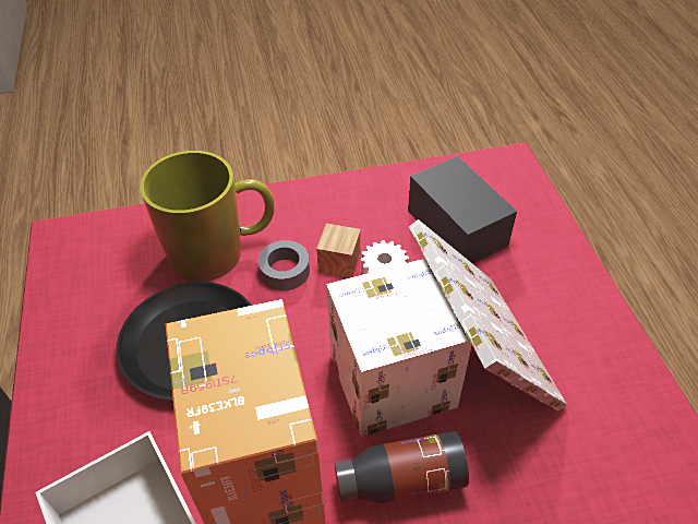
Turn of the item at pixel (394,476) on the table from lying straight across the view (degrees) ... 11
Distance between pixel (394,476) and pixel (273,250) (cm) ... 27.1
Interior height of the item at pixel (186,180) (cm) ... 10.2
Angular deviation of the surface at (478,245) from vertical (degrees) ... 0
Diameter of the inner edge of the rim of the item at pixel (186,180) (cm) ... 7.9
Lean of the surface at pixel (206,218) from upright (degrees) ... 1
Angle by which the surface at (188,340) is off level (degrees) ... 0
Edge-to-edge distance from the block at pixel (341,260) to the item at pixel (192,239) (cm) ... 5.3
